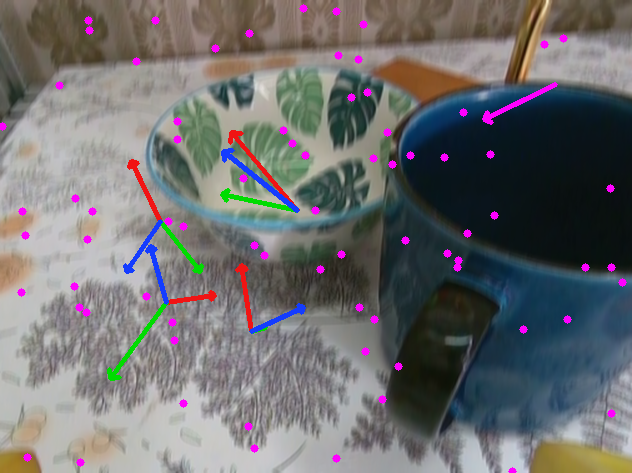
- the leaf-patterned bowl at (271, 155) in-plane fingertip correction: 4 millimeters to the left and 25 millimeters up
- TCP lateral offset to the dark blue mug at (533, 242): 99 millimeters to the right
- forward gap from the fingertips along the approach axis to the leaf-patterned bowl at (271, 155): 194 millimeters
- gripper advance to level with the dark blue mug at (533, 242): 110 millimeters
